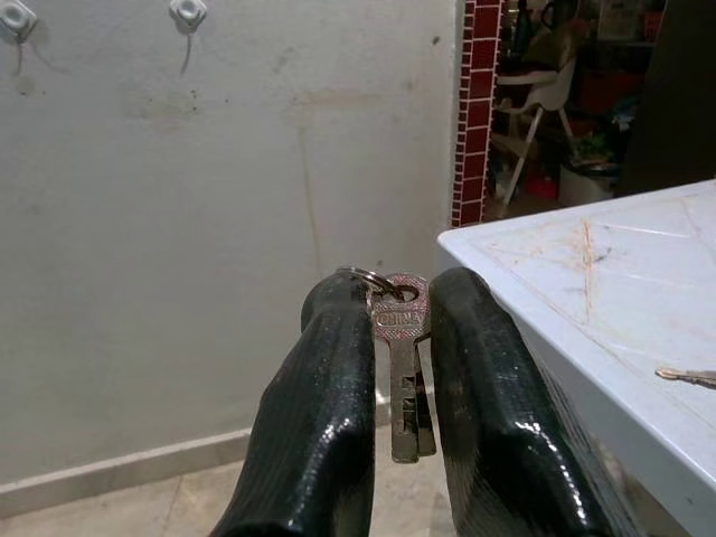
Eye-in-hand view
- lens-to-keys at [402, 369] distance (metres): 0.094
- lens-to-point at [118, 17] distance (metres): 0.678
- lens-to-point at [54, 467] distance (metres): 1.011
